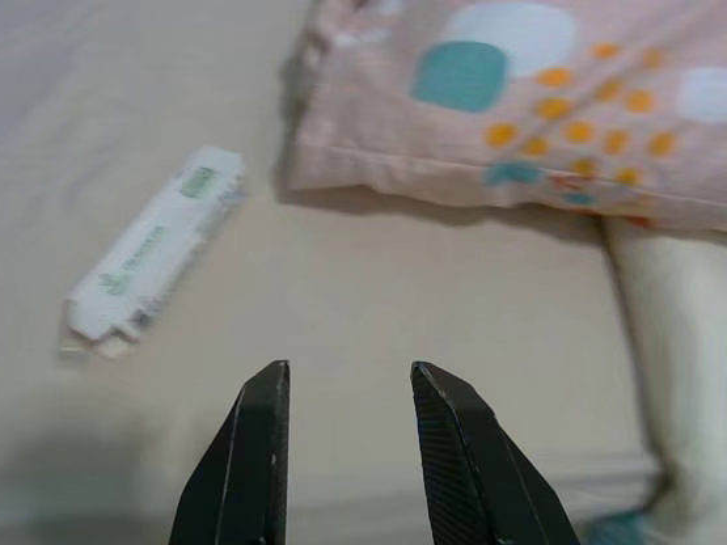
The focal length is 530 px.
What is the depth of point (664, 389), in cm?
34.4
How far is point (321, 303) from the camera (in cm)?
34.7
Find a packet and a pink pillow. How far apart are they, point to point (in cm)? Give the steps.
Packet: at (152, 250), depth ≈ 32.9 cm
Pink pillow: at (518, 92), depth ≈ 30.9 cm
Difference across the image ≈ 23.8 cm
Depth difference = 32.9 - 30.9 = 2.0 cm
Distance = √(difference across the image² + depth difference²) = √(23.8² + 2.0²) = 23.9 cm
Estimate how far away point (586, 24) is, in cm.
30.9
